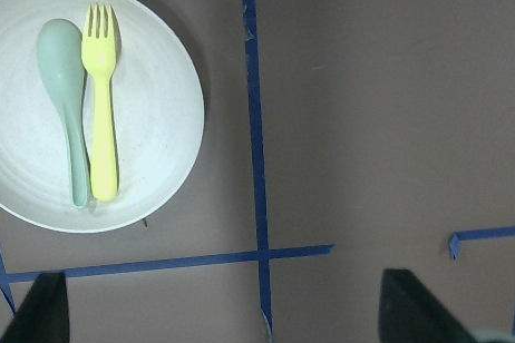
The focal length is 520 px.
Identify whether the yellow fork near (100, 28) is left or right of the gripper in the image.

left

What's the hand-relative offset to the grey-green spoon near (60, 37)?

left by 111 millimeters, up by 79 millimeters, forward by 255 millimeters

As the gripper's camera sees it, which way, up or down, to aim at the yellow fork near (100, 28)?

up

